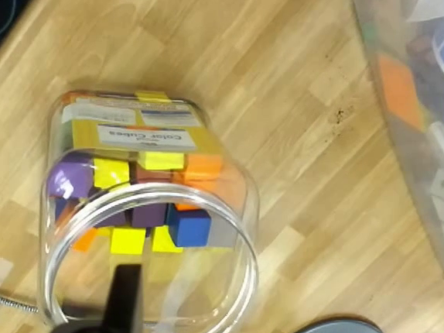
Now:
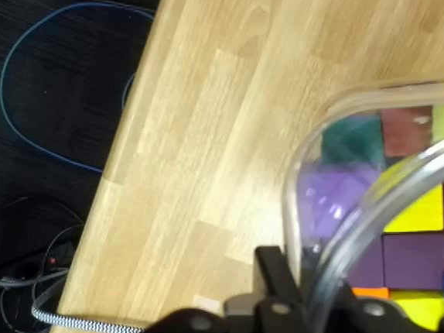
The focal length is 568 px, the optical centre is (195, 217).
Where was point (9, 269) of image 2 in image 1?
out of view
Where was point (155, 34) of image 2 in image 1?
[5, 50]
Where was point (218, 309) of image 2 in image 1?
[10, 269]
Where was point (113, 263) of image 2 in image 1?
out of view
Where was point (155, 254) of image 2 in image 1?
out of view
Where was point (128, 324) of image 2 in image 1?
out of view
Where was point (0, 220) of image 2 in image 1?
out of view
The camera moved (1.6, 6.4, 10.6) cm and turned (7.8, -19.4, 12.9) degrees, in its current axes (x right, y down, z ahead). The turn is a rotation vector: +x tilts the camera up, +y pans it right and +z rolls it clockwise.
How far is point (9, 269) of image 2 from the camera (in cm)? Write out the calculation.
In image 1: out of view, so can't triangulate
Estimated depth ≈ 118.4 cm
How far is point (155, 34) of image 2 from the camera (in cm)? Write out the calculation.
In image 1: (5, 50)
Lens distortion: small
Corrected for the turn = (5, 50) rotated by (-7.8, 19.4, -12.9) degrees = (184, 160)
Parallax in y = 160 - 34 = 126 px
Pixels from centre = 160 - 217 = -57 px
Depth = (focal length · move down - pixels from centre · move ahead) / parallax = (568 · 6.4 - (-57) · 10.6) / 126 = (3635.2 - (-604.2)) / 126 = 4239.4 / 126 = 33.6 cm
